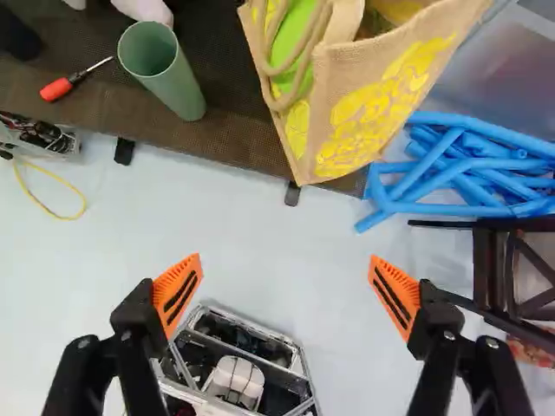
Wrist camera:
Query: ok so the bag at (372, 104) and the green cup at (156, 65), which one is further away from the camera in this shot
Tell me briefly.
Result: Looks like the green cup.
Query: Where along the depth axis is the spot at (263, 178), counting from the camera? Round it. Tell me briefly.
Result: Looks like 113 cm.
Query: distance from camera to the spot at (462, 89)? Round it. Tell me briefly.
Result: Somewhere near 88 cm.
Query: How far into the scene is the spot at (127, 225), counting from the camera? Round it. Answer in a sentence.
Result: I'd say 106 cm.
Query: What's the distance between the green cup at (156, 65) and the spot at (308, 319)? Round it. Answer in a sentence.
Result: I'd say 116 cm.
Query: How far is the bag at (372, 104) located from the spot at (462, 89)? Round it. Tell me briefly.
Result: approx 102 cm
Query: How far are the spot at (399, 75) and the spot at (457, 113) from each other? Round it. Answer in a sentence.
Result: It's about 114 cm.
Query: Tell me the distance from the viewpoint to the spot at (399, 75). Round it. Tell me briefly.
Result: Approximately 22 cm.
